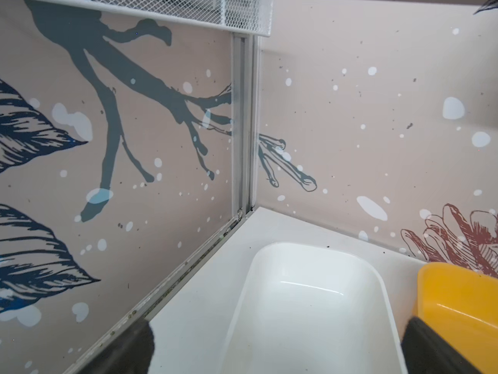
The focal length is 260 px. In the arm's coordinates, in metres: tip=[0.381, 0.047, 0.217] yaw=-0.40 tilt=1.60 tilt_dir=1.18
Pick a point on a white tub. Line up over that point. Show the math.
White tub: at (314, 359)
Where the gripper would land: below the image
Error right in the image: about 0.062 m
Error up in the image: about 0.122 m
Image right, in the arm's axes = (cos(yaw), sin(yaw)) = (cos(-0.40), sin(-0.40)) = (0.921, -0.389)
Image up, in the arm's axes = (-sin(yaw), cos(yaw)) = (0.389, 0.921)
Move = error right * image right + error up * image up = 0.062 * (0.921, -0.389) + 0.122 * (0.389, 0.921) = (0.105, 0.088) m
Goal = tip + move = (0.381, 0.047) + (0.105, 0.088) = (0.486, 0.135) m
Length of the move = sqrt(0.105^2 + 0.088^2) = 0.137 m
Lined up already (within 0.02 m)? 0.137 >= 0.02, so no
